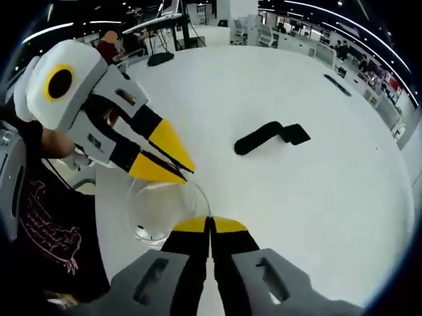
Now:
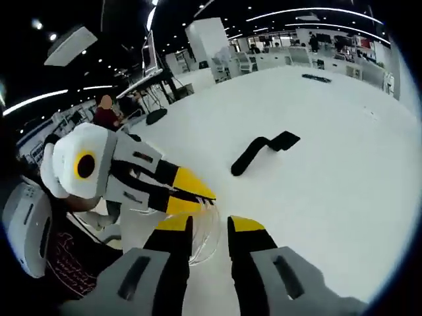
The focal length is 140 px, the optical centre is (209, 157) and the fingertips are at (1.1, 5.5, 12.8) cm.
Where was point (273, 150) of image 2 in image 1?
[283, 140]
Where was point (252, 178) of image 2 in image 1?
[255, 162]
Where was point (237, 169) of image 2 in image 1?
[242, 147]
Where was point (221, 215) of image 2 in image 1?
[204, 193]
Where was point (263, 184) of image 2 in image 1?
[265, 173]
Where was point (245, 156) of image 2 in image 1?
[254, 136]
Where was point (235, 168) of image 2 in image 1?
[240, 145]
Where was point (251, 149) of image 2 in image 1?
[262, 131]
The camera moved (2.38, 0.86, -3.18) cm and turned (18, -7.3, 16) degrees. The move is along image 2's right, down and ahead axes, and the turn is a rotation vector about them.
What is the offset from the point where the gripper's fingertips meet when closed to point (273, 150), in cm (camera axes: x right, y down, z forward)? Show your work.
Match in image 1: (283, 140)
Lens distortion: small
Corrected for the turn = (283, 140) rotated by (-18, 7.3, -16) degrees = (304, 160)
Shift in x = 304 - 273 = 31 px
Pixels from centre = 304 - 209 = 95 px
Depth = (focal length × move right - pixels from centre × move ahead) / shift = (140 × 2.38 - 95 × (-3.18)) / 31 = (333.2 - (-302.1)) / 31 = 635.3 / 31 = 20.5 cm
Right of the camera ≈ 10.1 cm
Down from the camera ≈ -1.1 cm
Offset = (right, down, depth) - fingertips = (10.1, -1.1, 20.5) - (1.1, 5.5, 12.8) = (9.0, -6.6, 7.7) cm
Between the fingers? no
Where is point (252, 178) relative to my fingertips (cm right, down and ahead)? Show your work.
Match in image 1: (255, 162)
Lens distortion: small
Corrected for the turn = (255, 162) rotated by (-18, 7.3, -16) degrees = (285, 192)
Shift in x = 285 - 252 = 33 px
Pixels from centre = 285 - 209 = 76 px
Depth = (focal length × move right - pixels from centre × move ahead) / shift = (140 × 2.38 - 76 × (-3.18)) / 33 = (333.2 - (-241.68)) / 33 = 574.88 / 33 = 17.4 cm
Right of the camera ≈ 5.6 cm
Down from the camera ≈ 2.8 cm
Offset = (right, down, depth) - fingertips = (5.6, 2.8, 17.4) - (1.1, 5.5, 12.8) = (4.5, -2.7, 4.6) cm
Between the fingers? no
